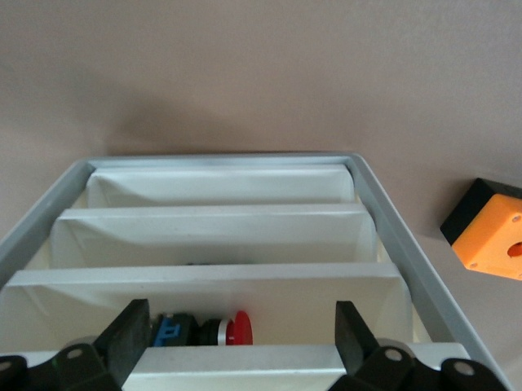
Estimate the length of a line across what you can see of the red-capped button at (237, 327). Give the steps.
Physical size ≈ 1.7 cm
Edges: (226, 327), (251, 327)
Apparent size = 251 − 226 = 25 px
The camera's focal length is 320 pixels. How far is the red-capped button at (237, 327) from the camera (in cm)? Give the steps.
Depth = focal length × physical size ÷ apparent size = 320 × 1.7 ÷ 25 = 21.8 cm
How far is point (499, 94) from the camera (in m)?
0.285
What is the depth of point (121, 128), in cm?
31.0
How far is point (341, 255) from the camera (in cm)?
28.0
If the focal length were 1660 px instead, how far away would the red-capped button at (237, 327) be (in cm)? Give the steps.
Depth = focal length × physical size ÷ apparent size = 1660 × 1.7 ÷ 25 = 112.9 cm
